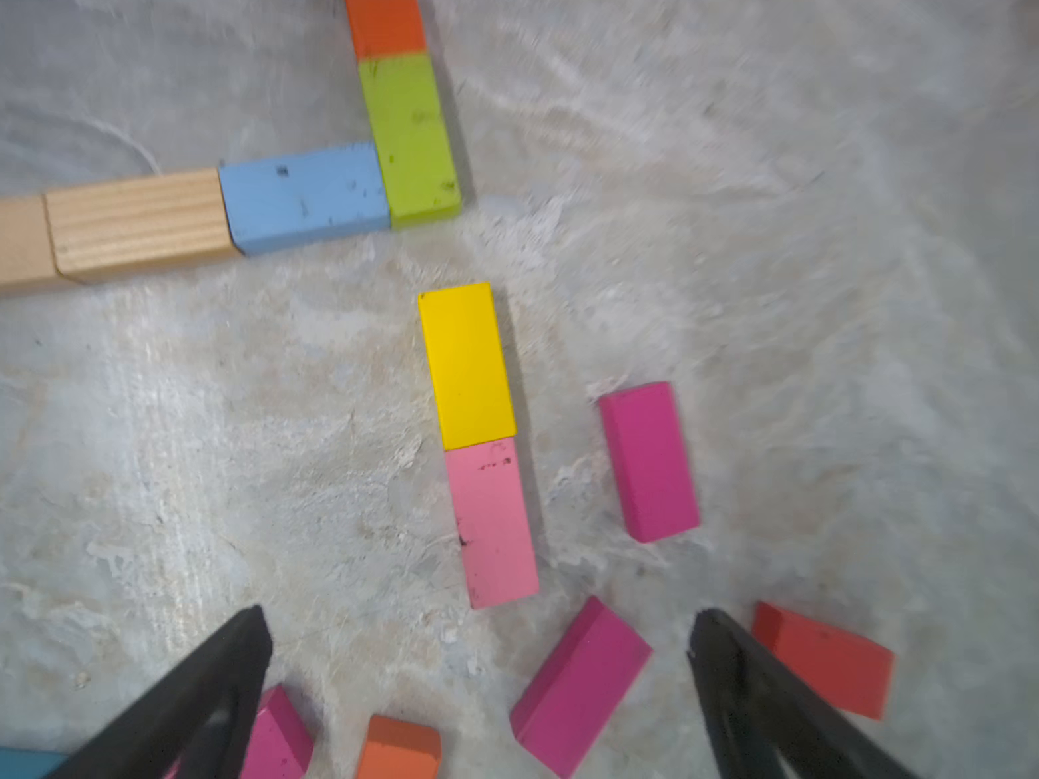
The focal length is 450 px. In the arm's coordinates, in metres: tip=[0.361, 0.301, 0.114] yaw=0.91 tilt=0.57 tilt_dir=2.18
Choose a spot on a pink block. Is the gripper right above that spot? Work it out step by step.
Pink block: at (491, 524)
Spot straight below the gripper: (449, 526)
Error right in the picture ≈ 0.015 m
Error up in the picture ≈ 0.004 m
Picture right, in the arm's axes = (cos(yaw), sin(yaw)) = (cos(0.91), sin(0.91)) = (0.614, 0.790)
Picture up, in the arm's axes = (-sin(yaw), cos(yaw)) = (-0.790, 0.614)
Move = error right * picture right + error up * picture up = 0.015 * (0.614, 0.790) + 0.004 * (-0.790, 0.614) = (0.006, 0.014) m
Target = tip + move = (0.361, 0.301) + (0.006, 0.014) = (0.367, 0.315) m
Distance to move = sqrt(0.006^2 + 0.014^2) = 0.015 m
Lined up (within 0.02 m)? 0.015 < 0.02, so yes
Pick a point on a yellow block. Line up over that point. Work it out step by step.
Yellow block: at (468, 364)
Spot straight below the gripper: (449, 526)
Error right in the picture ≈ 0.005 m
Error up in the picture ≈ 0.062 m
Picture right, in the arm's axes = (cos(yaw), sin(yaw)) = (cos(0.91), sin(0.91)) = (0.614, 0.790)
Picture up, in the arm's axes = (-sin(yaw), cos(yaw)) = (-0.790, 0.614)
Move = error right * picture right + error up * picture up = 0.005 * (0.614, 0.790) + 0.062 * (-0.790, 0.614) = (-0.046, 0.042) m
Target = tip + move = (0.361, 0.301) + (-0.046, 0.042) = (0.315, 0.343) m
Distance to move = sqrt((-0.046)^2 + 0.042^2) = 0.062 m
Lined up before the move (within 0.02 m)? 0.062 >= 0.02, so no
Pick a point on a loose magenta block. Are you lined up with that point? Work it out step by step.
Loose magenta block: at (581, 687)
Spot straight below the gripper: (449, 526)
Error right in the picture ≈ 0.051 m
Error up in the picture ≈ -0.056 m
Picture right, in the arm's axes = (cos(yaw), sin(yaw)) = (cos(0.91), sin(0.91)) = (0.614, 0.790)
Picture up, in the arm's axes = (-sin(yaw), cos(yaw)) = (-0.790, 0.614)
Move = error right * picture right + error up * picture up = 0.051 * (0.614, 0.790) + (-0.056) * (-0.790, 0.614) = (0.076, 0.006) m
Target = tip + move = (0.361, 0.301) + (0.076, 0.006) = (0.437, 0.307) m
Distance to move = sqrt(0.076^2 + 0.006^2) = 0.076 m
Lined up (within 0.02 m)? 0.076 >= 0.02, so no
